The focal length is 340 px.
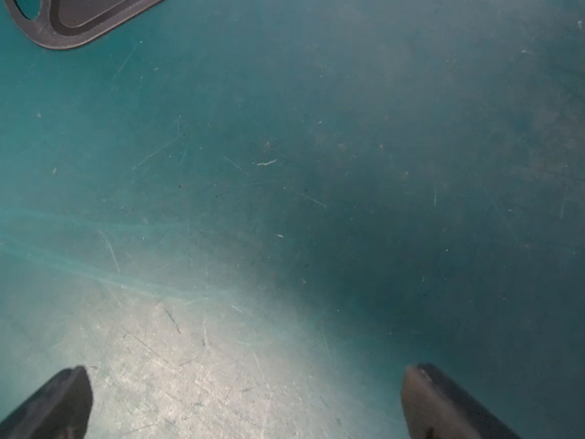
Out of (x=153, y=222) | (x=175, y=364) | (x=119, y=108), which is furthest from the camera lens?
(x=119, y=108)

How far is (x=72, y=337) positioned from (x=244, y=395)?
13.3 cm

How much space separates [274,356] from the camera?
233mm

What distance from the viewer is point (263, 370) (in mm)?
231

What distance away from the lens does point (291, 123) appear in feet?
0.880

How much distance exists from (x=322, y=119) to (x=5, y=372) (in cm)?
30.0

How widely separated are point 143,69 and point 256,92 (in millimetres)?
104

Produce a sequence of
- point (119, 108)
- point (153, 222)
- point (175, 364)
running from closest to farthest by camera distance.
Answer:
point (175, 364)
point (153, 222)
point (119, 108)

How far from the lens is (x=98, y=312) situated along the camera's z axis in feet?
0.774

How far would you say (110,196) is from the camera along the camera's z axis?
254mm

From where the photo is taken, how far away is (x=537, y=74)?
0.279 meters

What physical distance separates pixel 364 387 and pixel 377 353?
0.022 meters

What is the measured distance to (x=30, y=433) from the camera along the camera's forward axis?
0.063 meters

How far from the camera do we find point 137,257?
24.5cm

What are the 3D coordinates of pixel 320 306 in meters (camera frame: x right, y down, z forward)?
(0.017, 0.054, 0.240)

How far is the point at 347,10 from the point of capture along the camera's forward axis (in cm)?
29.1

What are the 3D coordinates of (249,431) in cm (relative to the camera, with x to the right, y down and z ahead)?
(-2.9, 12.8, 22.3)

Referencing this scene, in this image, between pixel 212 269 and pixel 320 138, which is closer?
pixel 212 269

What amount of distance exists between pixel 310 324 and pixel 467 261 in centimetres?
11.1

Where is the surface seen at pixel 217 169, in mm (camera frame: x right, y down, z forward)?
(-60, -37, 260)

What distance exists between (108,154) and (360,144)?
0.664 ft

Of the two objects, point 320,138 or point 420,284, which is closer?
point 420,284
